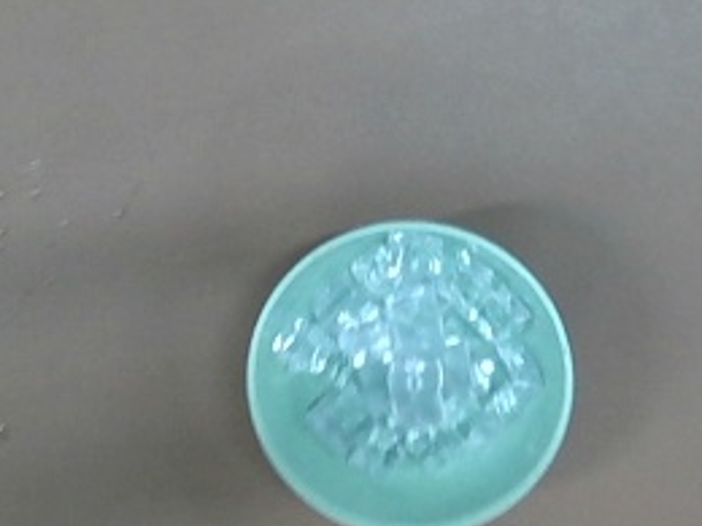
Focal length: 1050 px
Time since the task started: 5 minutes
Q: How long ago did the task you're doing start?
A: The task started 5 minutes ago.
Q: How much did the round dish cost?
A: I can't tell its price.
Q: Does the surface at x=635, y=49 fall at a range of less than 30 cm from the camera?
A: No
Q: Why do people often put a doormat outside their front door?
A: It lets people wipe dirt and water off their shoes before they come inside.
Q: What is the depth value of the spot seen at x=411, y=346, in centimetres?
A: About 45.5 cm
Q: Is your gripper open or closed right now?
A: Can't tell, it's not in view.
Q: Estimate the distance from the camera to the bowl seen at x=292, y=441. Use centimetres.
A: About 45.5 cm
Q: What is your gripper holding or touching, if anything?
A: I can't see my gripper in this view, so I can't tell whether it's holding or touching anything.
